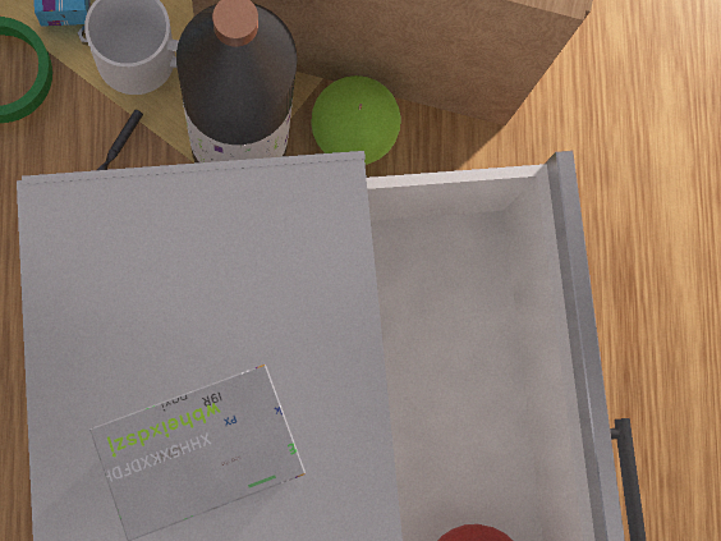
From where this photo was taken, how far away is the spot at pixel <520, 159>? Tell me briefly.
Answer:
1107 mm from the camera.
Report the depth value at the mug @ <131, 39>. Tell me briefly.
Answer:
1087 mm or so.
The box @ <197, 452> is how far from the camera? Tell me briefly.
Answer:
Somewhere near 587 mm.
